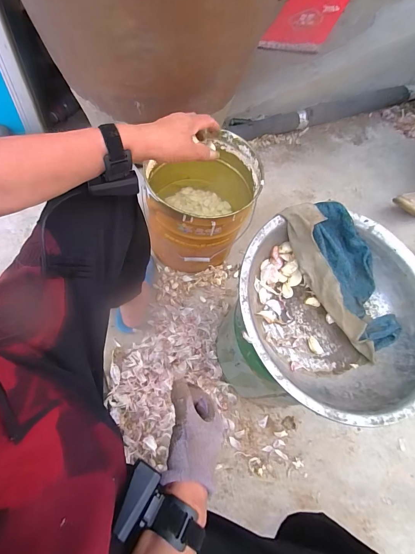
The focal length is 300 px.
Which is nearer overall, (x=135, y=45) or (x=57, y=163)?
(x=57, y=163)

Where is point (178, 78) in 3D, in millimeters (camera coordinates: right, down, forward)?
(-79, -502, 728)

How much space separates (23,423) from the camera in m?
0.248

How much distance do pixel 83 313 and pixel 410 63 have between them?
1.800 meters

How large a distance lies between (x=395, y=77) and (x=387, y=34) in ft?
0.596

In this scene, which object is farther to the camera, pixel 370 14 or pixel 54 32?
pixel 370 14

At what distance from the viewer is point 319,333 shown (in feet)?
1.966

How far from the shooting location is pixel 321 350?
0.569m

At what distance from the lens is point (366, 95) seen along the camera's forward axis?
4.830 feet

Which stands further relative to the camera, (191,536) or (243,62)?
(243,62)

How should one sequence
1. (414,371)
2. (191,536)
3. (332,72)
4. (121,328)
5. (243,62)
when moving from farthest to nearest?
(332,72), (121,328), (243,62), (414,371), (191,536)

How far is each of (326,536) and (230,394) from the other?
1.380ft

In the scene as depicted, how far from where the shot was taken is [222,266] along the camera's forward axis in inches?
40.16

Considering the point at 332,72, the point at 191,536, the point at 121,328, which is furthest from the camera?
the point at 332,72

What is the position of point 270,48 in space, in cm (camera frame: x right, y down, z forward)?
(27.9, -106.8, 138.4)

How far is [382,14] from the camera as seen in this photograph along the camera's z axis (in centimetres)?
140.6

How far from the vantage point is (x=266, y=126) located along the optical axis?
4.168 feet

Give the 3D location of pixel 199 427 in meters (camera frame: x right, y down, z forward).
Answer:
(-0.015, 0.187, 0.392)

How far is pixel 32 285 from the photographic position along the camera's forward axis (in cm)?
40.9

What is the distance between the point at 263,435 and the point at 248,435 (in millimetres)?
40

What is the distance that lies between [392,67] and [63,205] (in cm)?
169.1

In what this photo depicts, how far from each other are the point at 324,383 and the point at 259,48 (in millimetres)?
1523

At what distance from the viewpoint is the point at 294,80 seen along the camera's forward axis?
1.266m
